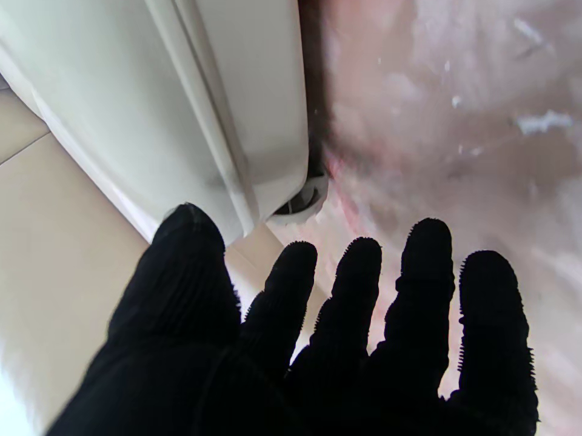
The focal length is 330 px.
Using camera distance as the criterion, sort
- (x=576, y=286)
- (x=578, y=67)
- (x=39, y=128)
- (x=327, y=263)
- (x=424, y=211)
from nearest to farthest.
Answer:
(x=578, y=67), (x=576, y=286), (x=424, y=211), (x=327, y=263), (x=39, y=128)

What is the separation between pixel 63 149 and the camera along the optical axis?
52.3 cm

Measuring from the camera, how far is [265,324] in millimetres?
114

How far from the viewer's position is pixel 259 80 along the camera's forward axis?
125 millimetres

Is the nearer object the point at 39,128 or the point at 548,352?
the point at 548,352

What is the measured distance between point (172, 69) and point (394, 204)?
134mm

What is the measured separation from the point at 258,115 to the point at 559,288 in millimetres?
139

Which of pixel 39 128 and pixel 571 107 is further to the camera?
pixel 39 128

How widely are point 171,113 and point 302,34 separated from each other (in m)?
0.089

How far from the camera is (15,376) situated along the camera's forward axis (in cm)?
35.6

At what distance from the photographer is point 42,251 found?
0.428 metres

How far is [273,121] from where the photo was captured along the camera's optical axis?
13.9 cm

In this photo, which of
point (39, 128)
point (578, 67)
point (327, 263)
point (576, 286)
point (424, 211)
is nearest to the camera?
point (578, 67)

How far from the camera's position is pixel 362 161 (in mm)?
189

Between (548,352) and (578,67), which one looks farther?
(548,352)

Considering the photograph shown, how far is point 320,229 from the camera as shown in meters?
0.301

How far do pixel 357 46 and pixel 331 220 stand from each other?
147 millimetres

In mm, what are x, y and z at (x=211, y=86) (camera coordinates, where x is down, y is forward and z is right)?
(-44, 112, -27)

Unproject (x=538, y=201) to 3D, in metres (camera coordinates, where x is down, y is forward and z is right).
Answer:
(-0.006, 0.119, 0.089)

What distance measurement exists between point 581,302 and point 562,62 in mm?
93

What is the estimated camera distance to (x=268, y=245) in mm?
504

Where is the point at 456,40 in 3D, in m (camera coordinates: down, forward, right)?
(-0.058, 0.110, 0.054)
